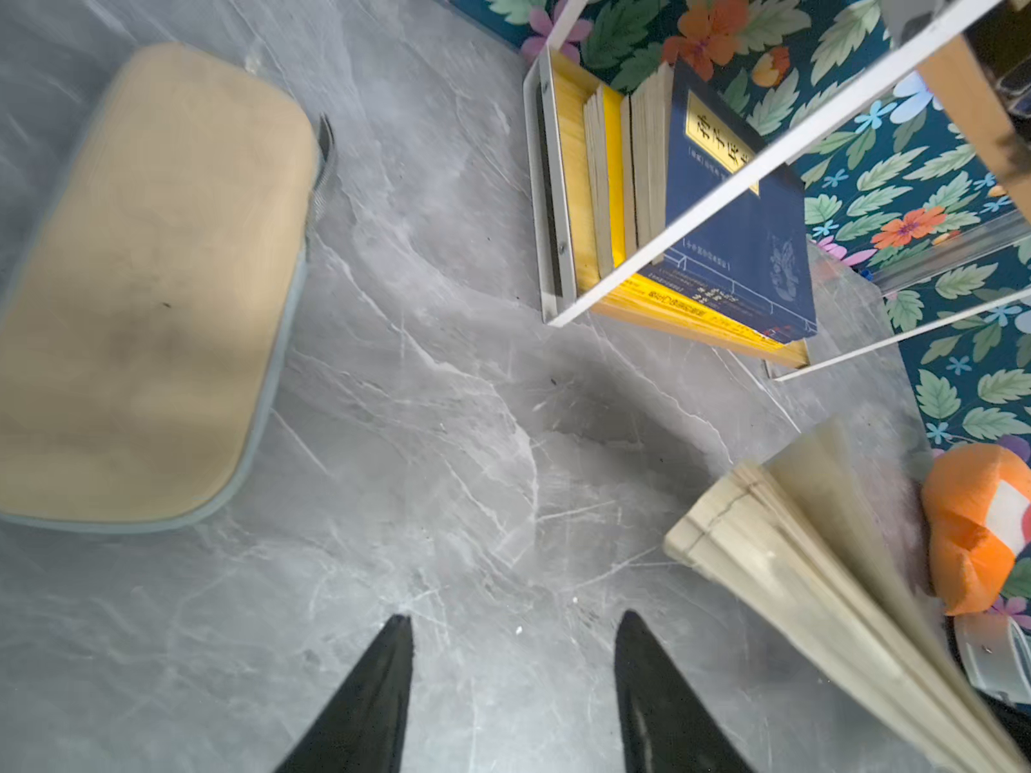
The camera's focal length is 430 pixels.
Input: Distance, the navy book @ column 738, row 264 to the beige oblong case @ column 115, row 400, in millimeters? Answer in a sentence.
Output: From the navy book @ column 738, row 264 to the beige oblong case @ column 115, row 400 it is 331 mm.
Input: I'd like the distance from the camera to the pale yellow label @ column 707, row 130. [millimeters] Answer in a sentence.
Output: The distance from the camera to the pale yellow label @ column 707, row 130 is 293 mm.
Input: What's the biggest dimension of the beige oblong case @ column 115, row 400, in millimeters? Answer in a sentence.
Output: Based on the photo, the length of the beige oblong case @ column 115, row 400 is estimated at 172 mm.
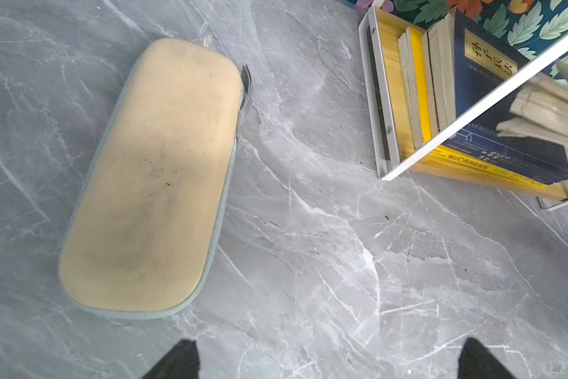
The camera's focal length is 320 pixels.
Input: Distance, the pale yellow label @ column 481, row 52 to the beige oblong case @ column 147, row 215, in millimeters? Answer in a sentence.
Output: From the pale yellow label @ column 481, row 52 to the beige oblong case @ column 147, row 215 it is 336 mm.
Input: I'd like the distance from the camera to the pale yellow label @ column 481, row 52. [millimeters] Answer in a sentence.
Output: The distance from the camera to the pale yellow label @ column 481, row 52 is 336 mm.
